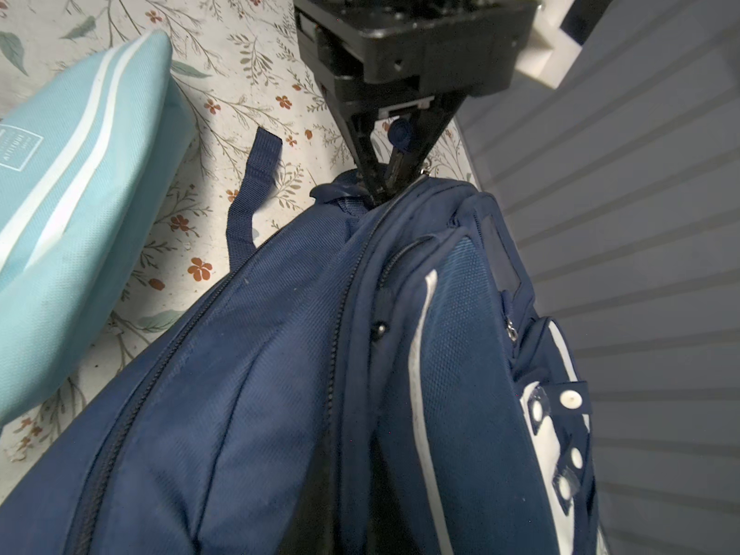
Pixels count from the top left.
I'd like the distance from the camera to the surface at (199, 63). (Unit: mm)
271 millimeters
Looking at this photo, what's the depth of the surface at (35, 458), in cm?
14.9 centimeters
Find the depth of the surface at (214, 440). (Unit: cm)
9.6 centimeters
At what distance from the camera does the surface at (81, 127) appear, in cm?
16.5 centimeters
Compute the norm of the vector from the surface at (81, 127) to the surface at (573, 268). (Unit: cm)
55.6 centimeters
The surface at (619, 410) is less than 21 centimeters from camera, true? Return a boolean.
False
